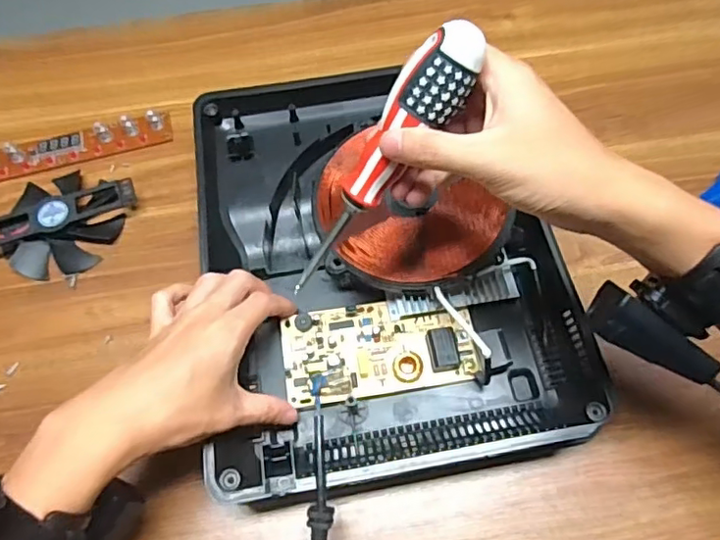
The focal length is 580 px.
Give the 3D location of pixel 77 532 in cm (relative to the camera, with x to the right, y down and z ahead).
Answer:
(-15.0, 13.8, 32.1)

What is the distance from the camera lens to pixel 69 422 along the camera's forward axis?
33.3 cm

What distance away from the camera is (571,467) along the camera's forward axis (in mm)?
431

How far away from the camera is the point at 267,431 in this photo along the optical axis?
1.424 feet

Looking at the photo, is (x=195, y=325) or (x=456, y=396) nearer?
(x=195, y=325)

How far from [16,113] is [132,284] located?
255 millimetres

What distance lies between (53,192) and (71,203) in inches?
1.43

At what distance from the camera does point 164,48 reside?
64.6cm

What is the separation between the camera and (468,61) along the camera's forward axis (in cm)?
28.7

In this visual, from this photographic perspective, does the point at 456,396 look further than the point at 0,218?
No

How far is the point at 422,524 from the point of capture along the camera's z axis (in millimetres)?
422

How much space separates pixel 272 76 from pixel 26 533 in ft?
1.52

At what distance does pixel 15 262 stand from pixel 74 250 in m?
0.05

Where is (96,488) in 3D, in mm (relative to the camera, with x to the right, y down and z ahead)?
(-140, 116, 322)

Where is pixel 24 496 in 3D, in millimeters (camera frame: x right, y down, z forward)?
(-172, 115, 309)

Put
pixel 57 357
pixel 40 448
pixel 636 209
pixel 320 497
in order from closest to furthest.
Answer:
pixel 636 209 < pixel 40 448 < pixel 320 497 < pixel 57 357

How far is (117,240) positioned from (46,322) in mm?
88

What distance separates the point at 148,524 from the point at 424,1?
1.880 feet

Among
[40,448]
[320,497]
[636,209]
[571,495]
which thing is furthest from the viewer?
[571,495]

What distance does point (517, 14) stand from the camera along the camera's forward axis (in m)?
0.63

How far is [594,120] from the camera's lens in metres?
0.57

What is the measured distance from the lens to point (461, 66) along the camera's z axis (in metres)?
0.29

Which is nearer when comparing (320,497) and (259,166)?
(320,497)
